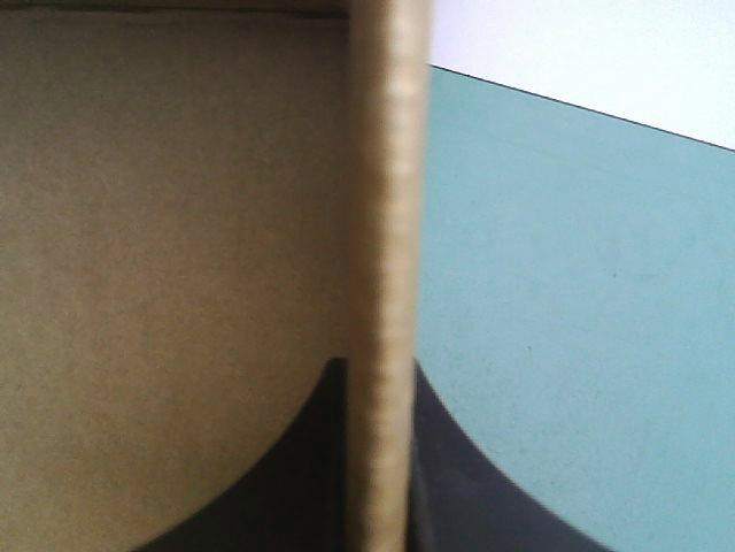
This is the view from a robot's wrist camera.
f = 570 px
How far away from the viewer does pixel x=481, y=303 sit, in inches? 16.6 in
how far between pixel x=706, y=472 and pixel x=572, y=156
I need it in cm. 24.5 cm
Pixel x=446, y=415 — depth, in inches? 3.7 in
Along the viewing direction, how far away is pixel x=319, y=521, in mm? 65 mm
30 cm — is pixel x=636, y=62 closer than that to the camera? No
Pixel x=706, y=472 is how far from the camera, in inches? 14.9 in
